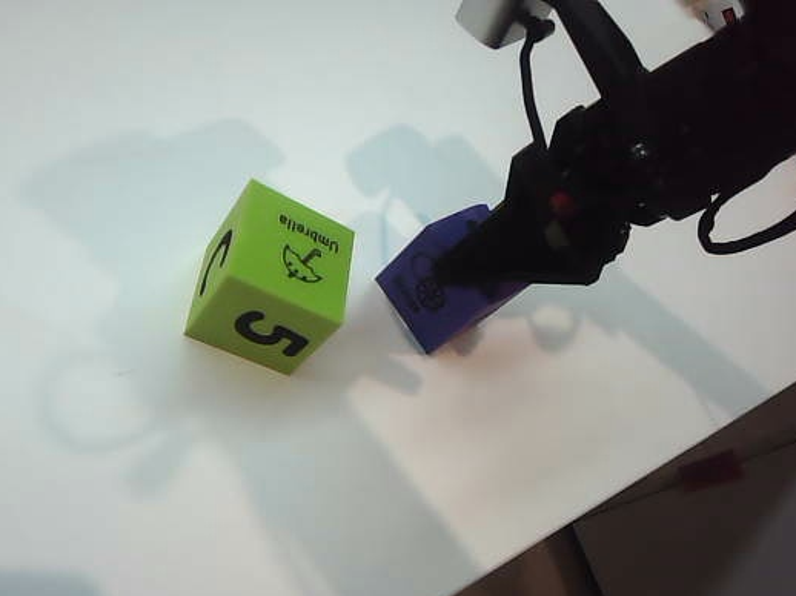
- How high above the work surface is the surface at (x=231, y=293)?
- Its height is 4.2 cm.
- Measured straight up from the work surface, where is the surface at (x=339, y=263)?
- It's 5.6 cm up.
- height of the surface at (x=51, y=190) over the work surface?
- It's 0.0 cm up.
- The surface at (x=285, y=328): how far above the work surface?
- Its height is 3.6 cm.
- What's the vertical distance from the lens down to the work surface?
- The camera is at 25.2 cm.
